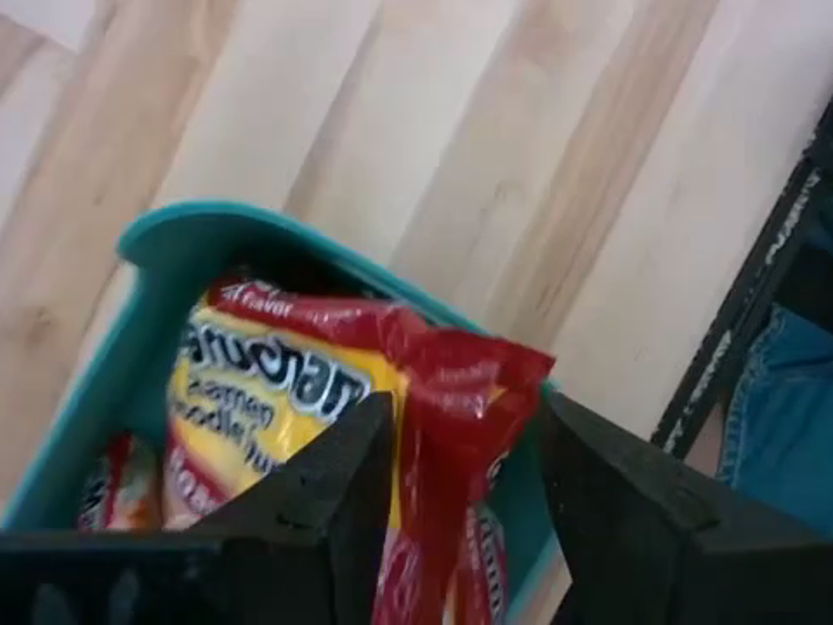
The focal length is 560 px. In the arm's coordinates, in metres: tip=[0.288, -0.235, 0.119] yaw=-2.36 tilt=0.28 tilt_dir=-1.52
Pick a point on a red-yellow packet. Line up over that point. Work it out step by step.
Red-yellow packet: at (290, 355)
Spot straight below the gripper: (461, 408)
Gap right in the picture ≈ -0.035 m
Gap up in the picture ≈ 0.005 m
Picture right, in the arm's axes = (cos(yaw), sin(yaw)) = (cos(-2.36), sin(-2.36)) = (-0.710, -0.704)
Picture up, in the arm's axes = (-sin(yaw), cos(yaw)) = (0.704, -0.710)
Move = gap right × picture right + gap up × picture up = -0.035 × (-0.710, -0.704) + 0.005 × (0.704, -0.710) = (0.028, 0.021) m
Goal = tip + move = (0.288, -0.235) + (0.028, 0.021) = (0.316, -0.214) m
Distance to move = √(0.028² + 0.021²) = 0.035 m
Lined up before moving (within 0.02 m)? 0.035 ≥ 0.02, so no
